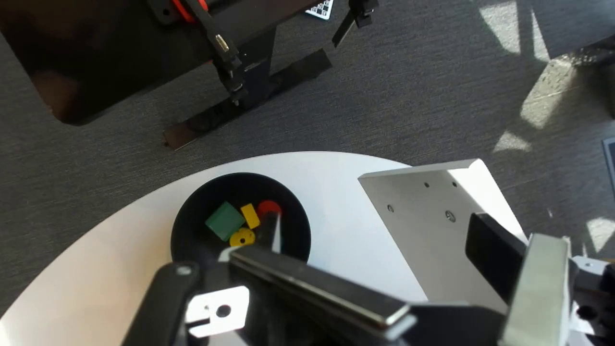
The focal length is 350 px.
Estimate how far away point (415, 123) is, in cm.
129.1
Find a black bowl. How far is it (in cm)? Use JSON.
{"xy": [242, 189], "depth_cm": 46.1}
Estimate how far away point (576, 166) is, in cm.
139.8
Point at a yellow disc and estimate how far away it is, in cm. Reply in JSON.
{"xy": [244, 234], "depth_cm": 48.0}
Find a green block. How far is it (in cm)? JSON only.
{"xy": [225, 221], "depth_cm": 46.0}
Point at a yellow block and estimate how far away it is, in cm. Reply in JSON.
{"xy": [248, 212], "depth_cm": 46.6}
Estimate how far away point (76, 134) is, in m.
1.116
